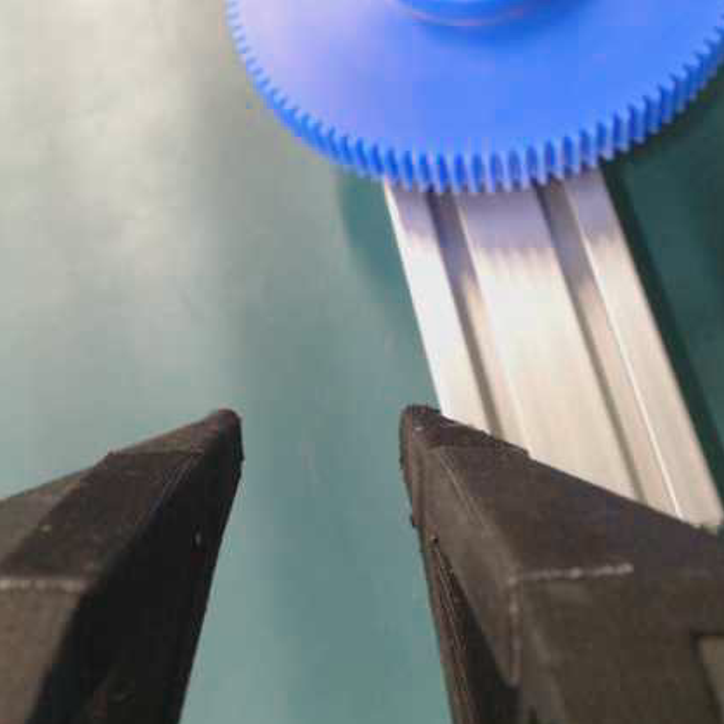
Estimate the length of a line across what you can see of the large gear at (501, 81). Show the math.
Real size ≈ 12.0 cm
Opposite edges: (255, 81), (705, 81)
Size in pixels = 705 − 255 = 450 px
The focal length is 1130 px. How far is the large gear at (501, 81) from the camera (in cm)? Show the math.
Distance from the camera = focal length × real size / size in pixels = 1130 × 12.0 / 450 = 30.1 cm
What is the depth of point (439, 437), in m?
0.15
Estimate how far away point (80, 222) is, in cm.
37.3
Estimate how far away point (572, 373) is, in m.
0.30
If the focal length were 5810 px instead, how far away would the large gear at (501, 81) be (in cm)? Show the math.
Distance from the camera = focal length × real size / size in pixels = 5810 × 12.0 / 450 = 154.9 cm
